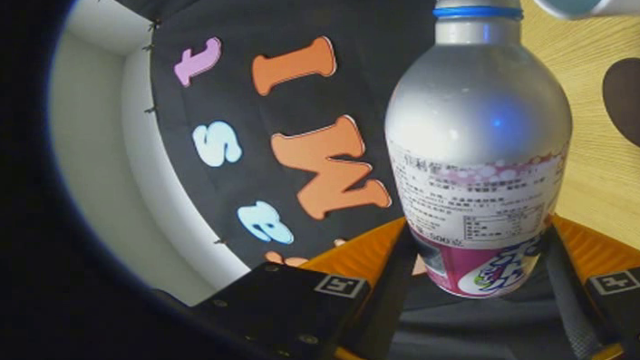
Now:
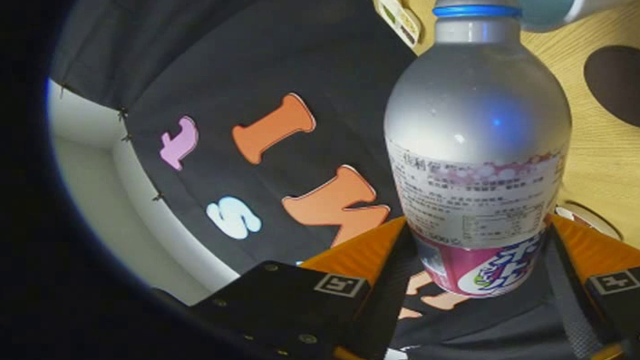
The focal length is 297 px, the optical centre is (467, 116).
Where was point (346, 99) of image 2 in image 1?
[373, 55]
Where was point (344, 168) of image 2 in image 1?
[344, 118]
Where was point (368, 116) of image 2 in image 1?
[386, 74]
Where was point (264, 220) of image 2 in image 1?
[245, 152]
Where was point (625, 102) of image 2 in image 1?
[631, 117]
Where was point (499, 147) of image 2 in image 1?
moved
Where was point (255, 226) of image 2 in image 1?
[234, 156]
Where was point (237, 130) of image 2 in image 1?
[258, 59]
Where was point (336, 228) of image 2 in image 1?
[313, 175]
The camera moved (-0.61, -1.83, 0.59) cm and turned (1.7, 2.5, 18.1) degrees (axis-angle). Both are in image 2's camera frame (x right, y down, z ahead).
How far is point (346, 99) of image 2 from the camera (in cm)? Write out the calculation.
In image 1: (373, 55)
Lens distortion: too large to triangulate
Depth by eye ≈ 61.7 cm
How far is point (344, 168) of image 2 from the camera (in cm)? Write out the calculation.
In image 1: (344, 118)
Lens distortion: too large to triangulate
Depth by eye ≈ 61.1 cm
